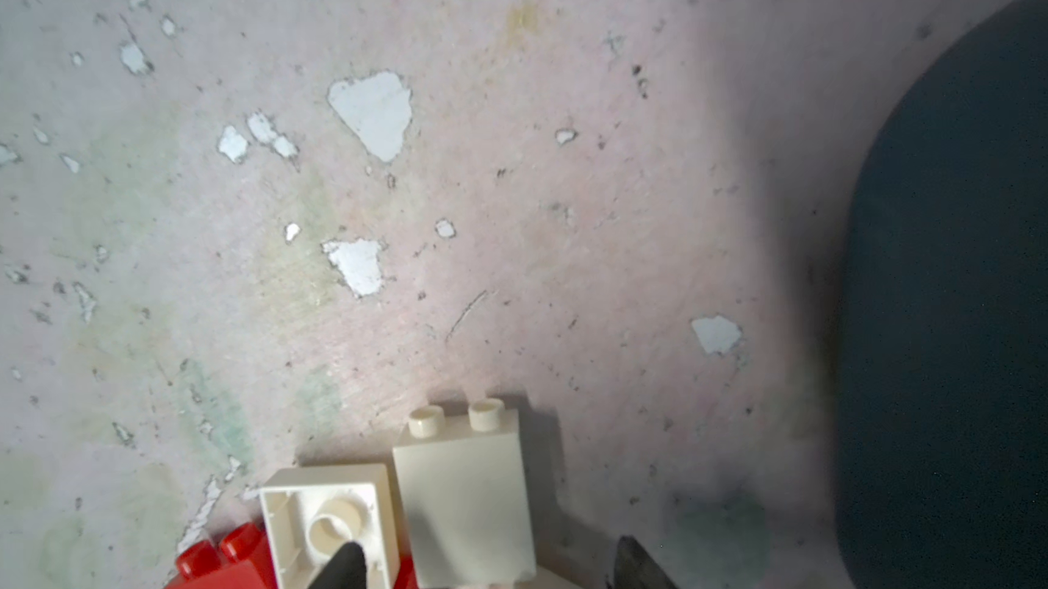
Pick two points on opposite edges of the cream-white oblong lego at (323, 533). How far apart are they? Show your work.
Actual size ≈ 3.5 cm
Edges: (269, 541), (394, 525)
Apparent size = sqrt((394 - 269)^2 + (541 - 525)^2) = 126 px
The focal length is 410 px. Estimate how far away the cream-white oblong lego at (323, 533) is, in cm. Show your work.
Depth = focal length * actual size / apparent size = 410 * 3.5 / 126 = 11.4 cm
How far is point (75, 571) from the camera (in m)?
0.135
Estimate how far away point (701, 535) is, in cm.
11.6
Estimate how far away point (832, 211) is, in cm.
9.7
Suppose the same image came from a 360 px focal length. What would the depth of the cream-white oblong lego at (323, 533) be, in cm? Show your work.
Depth = focal length * actual size / apparent size = 360 * 3.5 / 126 = 10.0 cm
